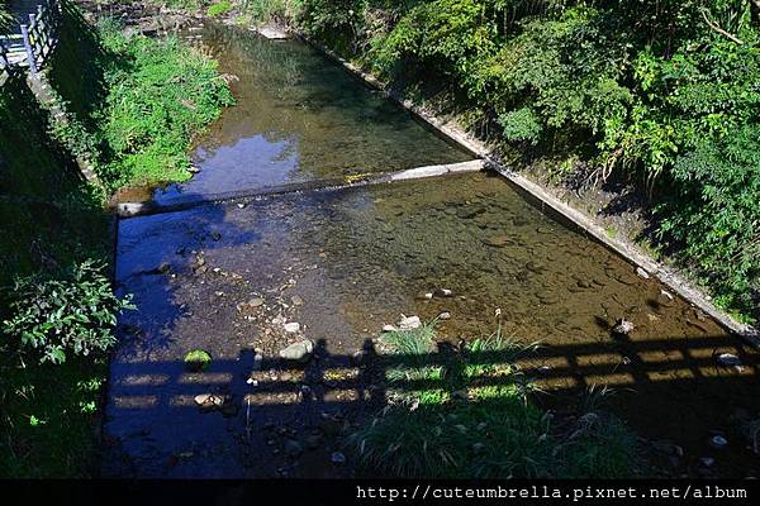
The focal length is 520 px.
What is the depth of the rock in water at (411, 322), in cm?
889.1
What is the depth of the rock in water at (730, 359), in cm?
791.8
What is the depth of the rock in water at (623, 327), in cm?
855.5
